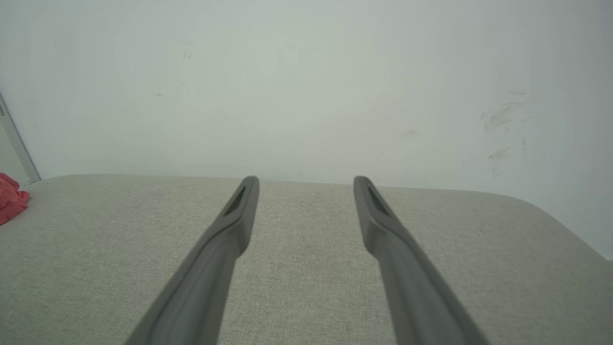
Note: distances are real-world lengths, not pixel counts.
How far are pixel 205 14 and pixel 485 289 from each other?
0.70 metres

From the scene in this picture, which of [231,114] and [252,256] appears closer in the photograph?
[252,256]

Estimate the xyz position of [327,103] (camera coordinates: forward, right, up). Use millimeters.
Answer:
(571, 50, 166)

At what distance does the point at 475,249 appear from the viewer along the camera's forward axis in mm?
298

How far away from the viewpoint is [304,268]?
271 millimetres

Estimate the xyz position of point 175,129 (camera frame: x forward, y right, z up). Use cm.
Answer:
(65.5, -36.3, 11.9)

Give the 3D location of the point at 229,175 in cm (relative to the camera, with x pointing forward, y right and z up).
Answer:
(68.6, -22.1, -0.7)

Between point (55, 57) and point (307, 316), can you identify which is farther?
point (55, 57)

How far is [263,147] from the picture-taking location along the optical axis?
0.64 meters

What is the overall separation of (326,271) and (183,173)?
1.961 feet

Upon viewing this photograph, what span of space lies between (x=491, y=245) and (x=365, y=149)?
0.35 m

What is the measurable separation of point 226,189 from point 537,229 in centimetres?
51.0

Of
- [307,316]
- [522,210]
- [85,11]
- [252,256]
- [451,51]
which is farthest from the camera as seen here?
[85,11]

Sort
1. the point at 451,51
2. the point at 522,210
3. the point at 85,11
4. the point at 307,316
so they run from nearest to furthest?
the point at 307,316 < the point at 522,210 < the point at 451,51 < the point at 85,11

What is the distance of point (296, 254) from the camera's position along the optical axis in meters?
0.29

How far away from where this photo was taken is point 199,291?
0.06 metres

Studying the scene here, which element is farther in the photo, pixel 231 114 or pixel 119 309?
pixel 231 114

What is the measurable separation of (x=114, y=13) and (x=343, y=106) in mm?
607

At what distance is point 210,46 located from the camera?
55.5 centimetres

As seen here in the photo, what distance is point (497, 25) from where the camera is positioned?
463 millimetres

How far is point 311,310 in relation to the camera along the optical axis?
22.7cm

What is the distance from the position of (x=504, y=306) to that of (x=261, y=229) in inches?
11.12

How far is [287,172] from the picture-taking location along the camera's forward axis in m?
0.66
